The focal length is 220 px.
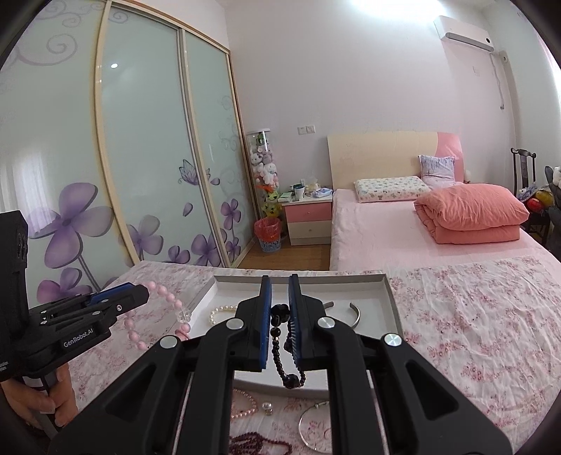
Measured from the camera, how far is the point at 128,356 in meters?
0.25

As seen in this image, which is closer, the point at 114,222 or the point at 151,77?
the point at 114,222

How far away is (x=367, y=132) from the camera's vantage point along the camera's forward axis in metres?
1.88

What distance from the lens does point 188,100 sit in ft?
4.30

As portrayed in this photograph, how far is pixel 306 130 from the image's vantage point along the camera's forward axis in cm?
203.9

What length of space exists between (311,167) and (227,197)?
0.92 meters

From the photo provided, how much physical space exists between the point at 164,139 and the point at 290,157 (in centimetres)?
134.1

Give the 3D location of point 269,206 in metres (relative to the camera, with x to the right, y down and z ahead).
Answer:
(-0.111, -0.214, 2.202)

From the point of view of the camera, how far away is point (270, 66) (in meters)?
1.84

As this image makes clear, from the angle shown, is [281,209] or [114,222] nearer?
[114,222]

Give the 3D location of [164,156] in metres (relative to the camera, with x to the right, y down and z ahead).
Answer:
(-0.732, -0.453, 1.187)

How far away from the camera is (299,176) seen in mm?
2240

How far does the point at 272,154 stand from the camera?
2210 mm

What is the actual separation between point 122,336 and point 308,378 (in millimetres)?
353

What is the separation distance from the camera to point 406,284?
33.8cm

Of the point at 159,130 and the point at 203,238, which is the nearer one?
the point at 159,130

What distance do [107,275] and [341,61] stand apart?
2.54 meters
